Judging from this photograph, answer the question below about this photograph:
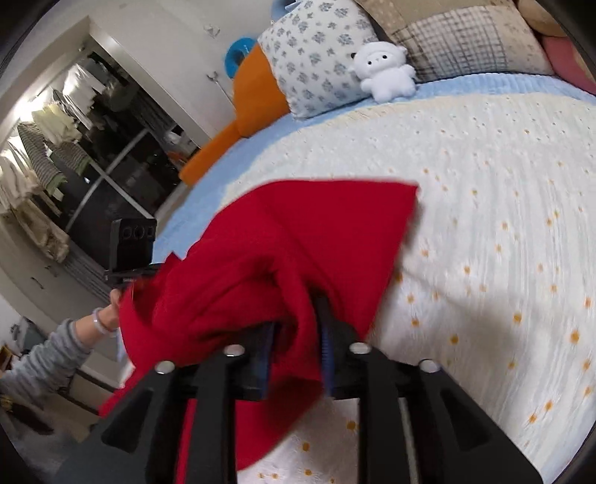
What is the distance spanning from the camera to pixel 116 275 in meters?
0.249

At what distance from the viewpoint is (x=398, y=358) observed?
10.7 cm

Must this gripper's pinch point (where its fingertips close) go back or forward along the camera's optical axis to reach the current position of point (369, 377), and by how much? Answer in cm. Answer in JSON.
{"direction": "back", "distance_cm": 6.8}

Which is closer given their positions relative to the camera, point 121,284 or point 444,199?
point 444,199

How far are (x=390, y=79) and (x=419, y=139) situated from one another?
237mm

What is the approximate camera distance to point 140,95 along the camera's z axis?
1.903 metres

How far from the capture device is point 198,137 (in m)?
1.362

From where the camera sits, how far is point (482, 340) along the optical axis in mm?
82

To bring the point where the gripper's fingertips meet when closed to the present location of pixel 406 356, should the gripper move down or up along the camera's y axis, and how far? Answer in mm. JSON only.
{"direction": "down", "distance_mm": 22}

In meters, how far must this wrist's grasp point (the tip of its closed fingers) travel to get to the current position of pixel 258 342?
0.048

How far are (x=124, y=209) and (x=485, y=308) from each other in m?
3.046

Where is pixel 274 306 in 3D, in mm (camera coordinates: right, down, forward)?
(-11, 27, 102)

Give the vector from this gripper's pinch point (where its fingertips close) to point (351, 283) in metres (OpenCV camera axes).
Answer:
(0.031, -0.015, 0.006)

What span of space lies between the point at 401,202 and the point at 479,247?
0.067 metres

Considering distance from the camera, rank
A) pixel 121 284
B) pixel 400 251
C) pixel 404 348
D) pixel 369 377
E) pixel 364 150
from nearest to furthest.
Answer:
pixel 369 377
pixel 404 348
pixel 400 251
pixel 121 284
pixel 364 150

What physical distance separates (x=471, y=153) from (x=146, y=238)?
45.7cm

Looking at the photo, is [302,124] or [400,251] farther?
[302,124]

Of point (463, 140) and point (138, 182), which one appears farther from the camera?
point (138, 182)

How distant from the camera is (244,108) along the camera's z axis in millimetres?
970

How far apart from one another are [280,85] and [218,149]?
59.4 cm

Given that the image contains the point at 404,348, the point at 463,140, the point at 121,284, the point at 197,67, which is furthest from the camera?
the point at 197,67

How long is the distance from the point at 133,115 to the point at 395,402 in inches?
129.23

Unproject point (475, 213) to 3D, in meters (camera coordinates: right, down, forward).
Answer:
(0.127, -0.025, 0.127)

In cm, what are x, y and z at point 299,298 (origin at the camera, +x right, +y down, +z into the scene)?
(0.1, 2.3, 10.1)

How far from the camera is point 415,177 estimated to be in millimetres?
197

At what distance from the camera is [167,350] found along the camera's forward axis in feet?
0.322

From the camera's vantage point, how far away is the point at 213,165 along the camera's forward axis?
1062 mm
